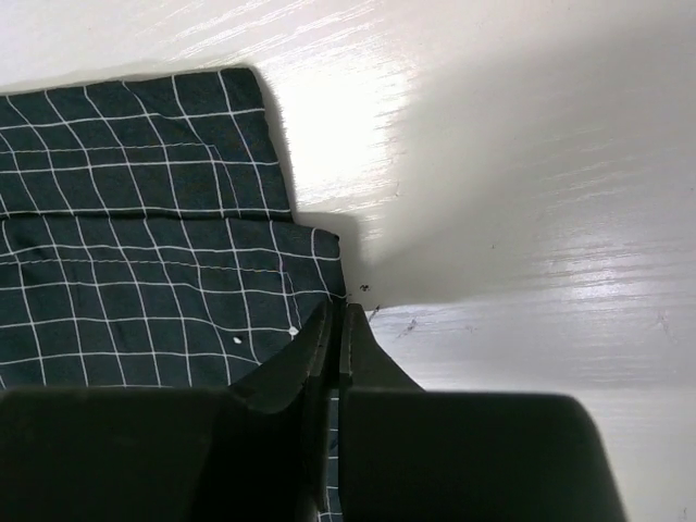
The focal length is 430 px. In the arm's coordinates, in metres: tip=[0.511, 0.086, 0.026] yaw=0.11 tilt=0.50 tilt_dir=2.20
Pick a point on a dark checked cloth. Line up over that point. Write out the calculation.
Dark checked cloth: at (158, 265)
Spot straight below the gripper: (343, 307)
Offset right in the image ≈ -0.076 m
Offset up in the image ≈ 0.006 m
Image right, in the arm's axes = (cos(yaw), sin(yaw)) = (cos(0.11), sin(0.11)) = (0.994, 0.110)
Image up, in the arm's axes = (-sin(yaw), cos(yaw)) = (-0.110, 0.994)
Move = offset right × image right + offset up × image up = -0.076 × (0.994, 0.110) + 0.006 × (-0.110, 0.994) = (-0.076, -0.002) m
New position = tip + move = (0.511, 0.086) + (-0.076, -0.002) = (0.435, 0.084) m
Length of the move = √((-0.076)² + (-0.002)²) = 0.076 m
Lined up already (within 0.02 m)? 0.076 ≥ 0.02, so no
